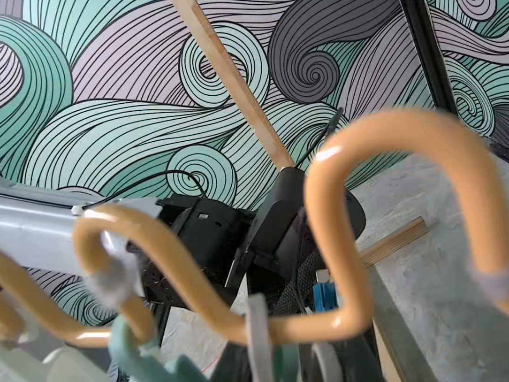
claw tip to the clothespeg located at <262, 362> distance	2.8 centimetres
